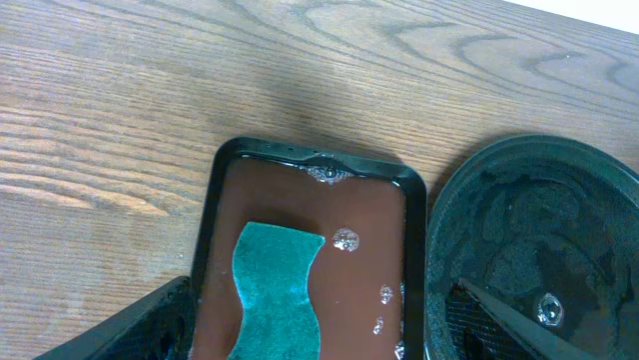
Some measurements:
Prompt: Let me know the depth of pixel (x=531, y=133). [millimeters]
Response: 391 mm

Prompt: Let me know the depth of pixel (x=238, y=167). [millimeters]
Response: 295 mm

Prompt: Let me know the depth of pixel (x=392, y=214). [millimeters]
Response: 315 mm

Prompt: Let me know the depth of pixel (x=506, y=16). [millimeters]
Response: 442 mm

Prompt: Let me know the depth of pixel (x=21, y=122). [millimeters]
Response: 277 mm

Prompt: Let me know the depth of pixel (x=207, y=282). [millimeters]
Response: 264 mm

